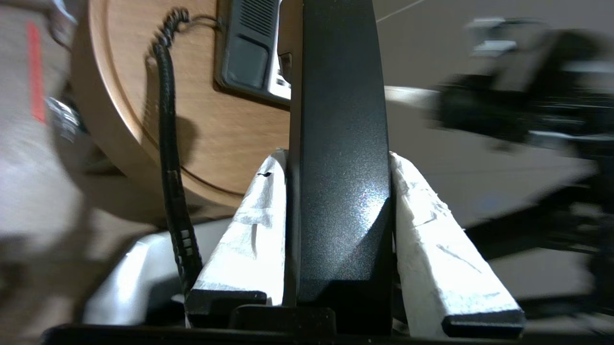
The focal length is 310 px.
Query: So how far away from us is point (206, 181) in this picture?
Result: Roughly 38.3 cm.
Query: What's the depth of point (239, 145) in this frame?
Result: Somewhere near 42.1 cm.
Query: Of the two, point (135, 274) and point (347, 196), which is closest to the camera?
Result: Point (347, 196).
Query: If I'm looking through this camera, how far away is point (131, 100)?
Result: Roughly 32.9 cm.
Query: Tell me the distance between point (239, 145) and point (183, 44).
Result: Straight line: 13.9 cm.
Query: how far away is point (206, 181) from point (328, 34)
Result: 30.6 cm or so.
